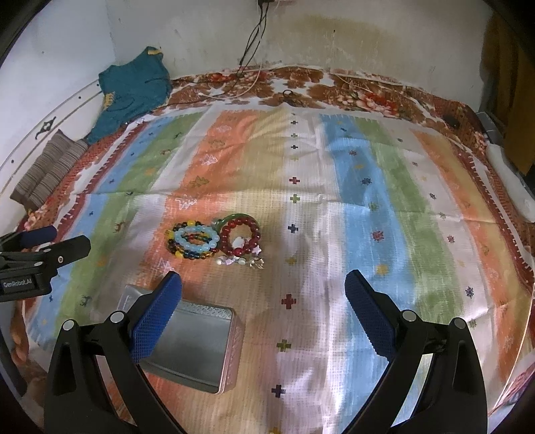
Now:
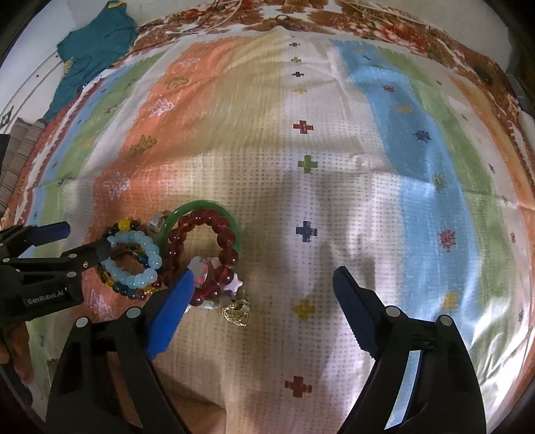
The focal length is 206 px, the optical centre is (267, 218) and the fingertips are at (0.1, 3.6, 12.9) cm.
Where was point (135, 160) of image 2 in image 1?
[195, 189]
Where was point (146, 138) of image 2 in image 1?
[200, 178]
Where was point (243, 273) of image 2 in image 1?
[261, 246]
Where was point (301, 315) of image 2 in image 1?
[290, 263]
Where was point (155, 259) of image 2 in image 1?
[216, 236]
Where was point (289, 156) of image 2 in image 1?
[286, 194]
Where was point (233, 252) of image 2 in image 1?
[258, 235]
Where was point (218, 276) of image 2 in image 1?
[249, 245]
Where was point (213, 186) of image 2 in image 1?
[246, 207]
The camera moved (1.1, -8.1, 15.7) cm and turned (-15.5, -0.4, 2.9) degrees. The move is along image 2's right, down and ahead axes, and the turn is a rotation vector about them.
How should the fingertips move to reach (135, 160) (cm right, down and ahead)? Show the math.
In image 1: (195, 189)
Lens distortion: too large to triangulate
Depth ≈ 19.5 cm
Right of the camera ≈ -15.1 cm
Down from the camera ≈ -6.7 cm
From the fingertips = (right, down, depth) - fingertips = (-15.1, -6.7, 19.5) - (0.1, 3.6, 12.9) = (-15.2, -10.3, 6.6) cm
Between the fingers? no
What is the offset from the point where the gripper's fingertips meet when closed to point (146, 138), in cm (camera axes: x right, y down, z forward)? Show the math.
In image 1: (200, 178)
Lens distortion: too large to triangulate
Depth ≈ 21.1 cm
Right of the camera ≈ -15.0 cm
Down from the camera ≈ -10.0 cm
From the fingertips = (right, down, depth) - fingertips = (-15.0, -10.0, 21.1) - (0.1, 3.6, 12.9) = (-15.1, -13.6, 8.2) cm
Between the fingers? no
